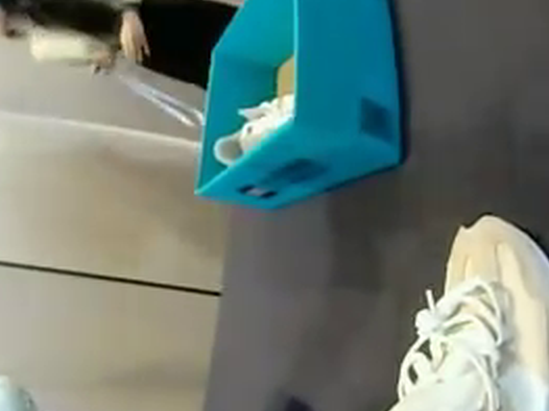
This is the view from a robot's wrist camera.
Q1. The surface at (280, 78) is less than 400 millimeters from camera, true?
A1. nope

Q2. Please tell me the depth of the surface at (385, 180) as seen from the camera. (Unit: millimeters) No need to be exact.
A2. 513 millimeters from the camera.

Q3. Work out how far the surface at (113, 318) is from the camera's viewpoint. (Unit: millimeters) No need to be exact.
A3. It's 1569 millimeters away.

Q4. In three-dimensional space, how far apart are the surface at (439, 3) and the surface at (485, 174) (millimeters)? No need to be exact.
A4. Looks like 217 millimeters.

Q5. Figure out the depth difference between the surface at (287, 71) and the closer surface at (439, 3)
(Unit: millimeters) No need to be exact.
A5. Approximately 379 millimeters.

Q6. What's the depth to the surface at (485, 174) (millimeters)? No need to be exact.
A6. 373 millimeters.

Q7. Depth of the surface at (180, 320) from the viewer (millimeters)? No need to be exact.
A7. Estimated at 1669 millimeters.

